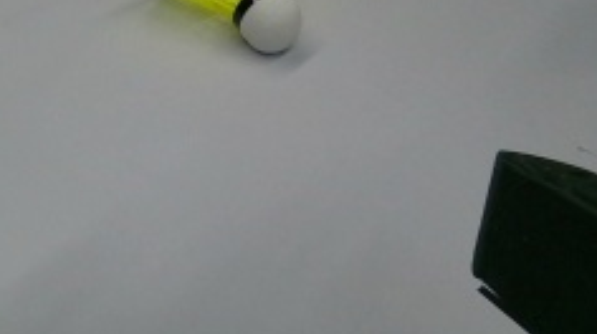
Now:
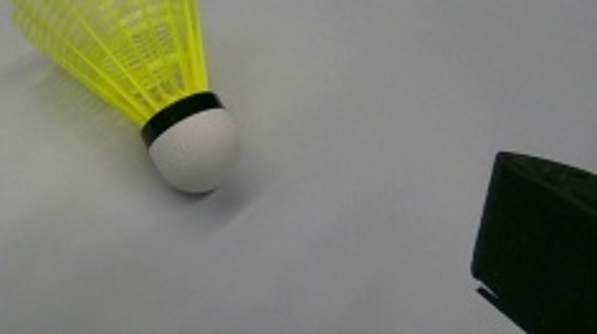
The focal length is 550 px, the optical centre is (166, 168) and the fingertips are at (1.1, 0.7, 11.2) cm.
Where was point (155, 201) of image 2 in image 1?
[244, 62]
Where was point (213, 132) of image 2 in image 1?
[280, 5]
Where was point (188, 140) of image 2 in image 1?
[264, 12]
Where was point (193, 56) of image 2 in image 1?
out of view
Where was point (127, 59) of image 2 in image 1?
out of view
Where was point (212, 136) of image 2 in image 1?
[280, 7]
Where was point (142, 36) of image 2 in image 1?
out of view
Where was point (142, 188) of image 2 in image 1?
[234, 57]
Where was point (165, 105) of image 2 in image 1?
out of view
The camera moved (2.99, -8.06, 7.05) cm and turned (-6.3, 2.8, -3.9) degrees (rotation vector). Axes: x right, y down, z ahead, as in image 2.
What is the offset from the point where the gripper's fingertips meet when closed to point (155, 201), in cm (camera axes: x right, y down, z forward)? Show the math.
Same point in image 1: (244, 62)
Lens distortion: small
With the camera's turn undone = (244, 62) rotated by (6.3, -2.8, 3.9) degrees = (228, 3)
Shift in y = 3 - 201 = -198 px
Pixels from centre = 3 - 168 = -165 px
Depth = (focal length · move down - pixels from centre · move ahead) / shift = (550 · (-8.06) - (-165) · 7.05) / (-198) = (-4433 - (-1163.25)) / (-198) = -3269.75 / (-198) = 16.5 cm
Right of the camera = (x - centre x) · depth / focal length = (155 - 166) · 16.5 / 550 = -0.3 cm
Down from the camera = (y - centre y) · depth / focal length = (201 - 168) · 16.5 / 550 = 1.0 cm
Offset = (right, down, depth) - fingertips = (-0.3, 1.0, 16.5) - (1.1, 0.7, 11.2) = (-1.4, 0.3, 5.3) cm
Between the fingers? no
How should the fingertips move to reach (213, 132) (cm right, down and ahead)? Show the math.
Same point in image 1: (280, 5)
Lens distortion: small
With the camera's turn undone = (280, 5) rotated by (6.3, -2.8, 3.9) degrees = (269, -54)
Shift in y = -54 - 132 = -186 px
Pixels from centre = -54 - 168 = -222 px
Depth = (focal length · move down - pixels from centre · move ahead) / shift = (550 · (-8.06) - (-222) · 7.05) / (-186) = (-4433 - (-1565.1)) / (-186) = -2867.9 / (-186) = 15.4 cm
Right of the camera = (x - centre x) · depth / focal length = (213 - 166) · 15.4 / 550 = 1.3 cm
Down from the camera = (y - centre y) · depth / focal length = (132 - 168) · 15.4 / 550 = -1.0 cm
Offset = (right, down, depth) - fingertips = (1.3, -1.0, 15.4) - (1.1, 0.7, 11.2) = (0.2, -1.7, 4.2) cm
Between the fingers? no
